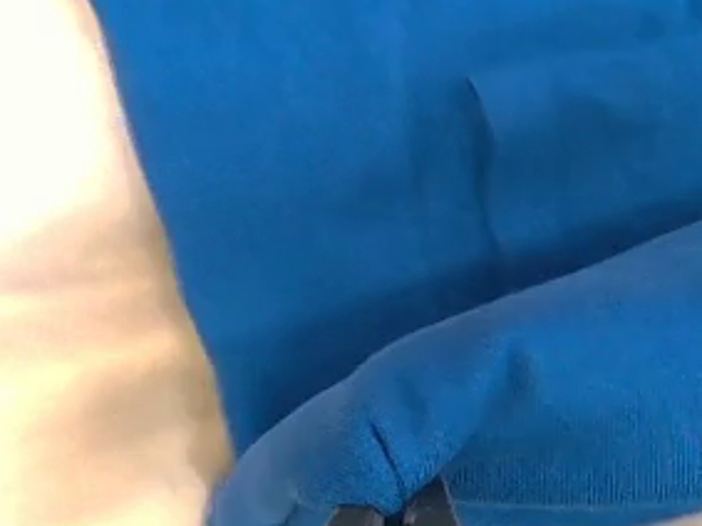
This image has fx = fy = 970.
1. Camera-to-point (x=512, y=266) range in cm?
30.9
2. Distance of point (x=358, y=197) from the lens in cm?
29.7
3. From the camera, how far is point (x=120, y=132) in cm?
28.6
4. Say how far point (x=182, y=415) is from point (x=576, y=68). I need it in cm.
16.3
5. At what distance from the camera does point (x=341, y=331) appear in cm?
29.7
